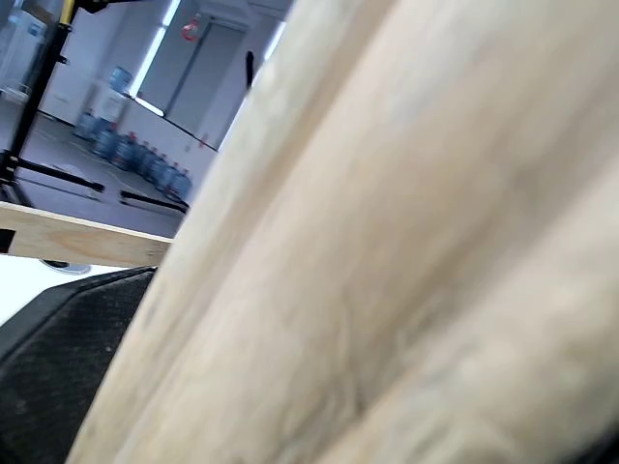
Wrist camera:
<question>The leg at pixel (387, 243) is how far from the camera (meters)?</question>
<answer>Approx. 0.054 m.</answer>
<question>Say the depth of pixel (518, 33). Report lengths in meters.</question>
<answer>Approx. 0.050 m.</answer>
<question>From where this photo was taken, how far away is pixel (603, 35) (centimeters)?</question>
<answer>Approx. 4.6 cm.</answer>
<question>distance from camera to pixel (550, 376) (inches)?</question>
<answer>Approx. 1.8 in.</answer>
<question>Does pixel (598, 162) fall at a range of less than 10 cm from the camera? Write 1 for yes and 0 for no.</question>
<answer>1</answer>
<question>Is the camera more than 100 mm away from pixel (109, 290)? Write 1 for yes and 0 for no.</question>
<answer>0</answer>
